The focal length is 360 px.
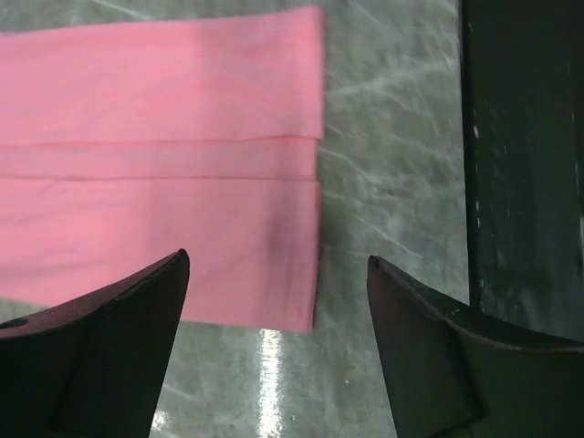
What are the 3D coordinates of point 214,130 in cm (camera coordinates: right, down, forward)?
(-5.8, -7.0, 27.2)

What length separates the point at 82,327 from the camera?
0.075 m

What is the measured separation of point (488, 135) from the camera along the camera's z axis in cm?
24.5

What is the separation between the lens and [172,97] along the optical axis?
11.03 inches

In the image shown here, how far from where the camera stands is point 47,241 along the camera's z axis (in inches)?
10.97

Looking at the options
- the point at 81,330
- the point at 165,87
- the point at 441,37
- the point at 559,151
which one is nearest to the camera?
the point at 81,330

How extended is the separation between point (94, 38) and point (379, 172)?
0.260 metres

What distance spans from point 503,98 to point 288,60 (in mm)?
156

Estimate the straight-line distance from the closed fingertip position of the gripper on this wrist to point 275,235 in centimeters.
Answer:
10.8

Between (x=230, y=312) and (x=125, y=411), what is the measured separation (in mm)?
160

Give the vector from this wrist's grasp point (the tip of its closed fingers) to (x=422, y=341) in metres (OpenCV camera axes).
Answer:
(0.038, 0.011, -0.063)

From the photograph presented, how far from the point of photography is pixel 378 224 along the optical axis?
249 millimetres

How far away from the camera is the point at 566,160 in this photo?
0.767ft

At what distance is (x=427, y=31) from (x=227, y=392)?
11.70 inches

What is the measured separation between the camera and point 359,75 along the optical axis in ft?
0.863

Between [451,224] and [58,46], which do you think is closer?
[451,224]

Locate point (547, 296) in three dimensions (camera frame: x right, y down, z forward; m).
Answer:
(0.164, 0.048, 0.226)

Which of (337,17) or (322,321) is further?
(337,17)

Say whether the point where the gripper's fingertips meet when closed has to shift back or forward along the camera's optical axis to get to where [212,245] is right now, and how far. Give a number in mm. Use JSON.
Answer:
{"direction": "forward", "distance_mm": 112}

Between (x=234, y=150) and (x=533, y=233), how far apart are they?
214mm

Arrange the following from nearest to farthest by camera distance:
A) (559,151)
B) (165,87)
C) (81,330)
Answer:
(81,330), (559,151), (165,87)

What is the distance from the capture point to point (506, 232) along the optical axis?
9.25 inches

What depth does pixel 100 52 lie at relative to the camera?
294 millimetres

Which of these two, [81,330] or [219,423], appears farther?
[219,423]

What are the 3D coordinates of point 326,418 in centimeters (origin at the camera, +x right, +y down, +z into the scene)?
(2.4, 13.2, 23.8)

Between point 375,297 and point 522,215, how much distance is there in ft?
0.526

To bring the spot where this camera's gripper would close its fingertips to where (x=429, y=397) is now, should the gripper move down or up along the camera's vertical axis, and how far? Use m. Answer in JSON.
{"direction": "down", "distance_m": 0.023}
